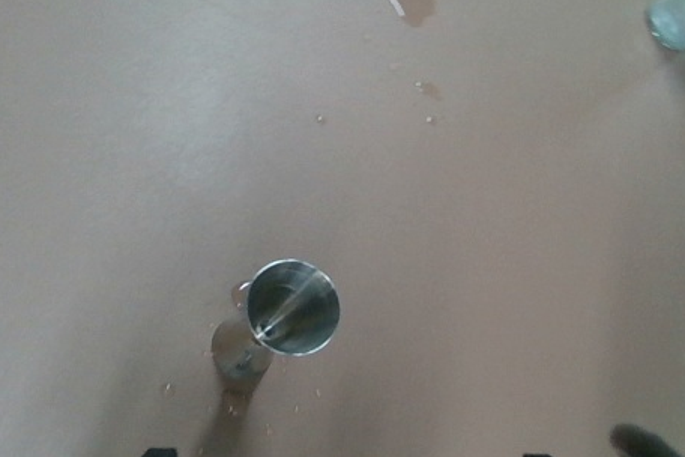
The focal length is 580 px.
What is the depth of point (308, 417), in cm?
39.1
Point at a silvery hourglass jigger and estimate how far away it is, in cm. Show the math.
Location: (289, 316)
Endpoints: (246, 287), (289, 354)
Size in the image = √((289 - 246)² + (354 - 287)²) = 80 px
True size ≈ 3.9 cm
Depth = focal length × true size / size in the image = 580 × 3.9 / 80 = 28.3 cm
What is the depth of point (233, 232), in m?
0.406
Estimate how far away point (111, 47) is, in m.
0.406
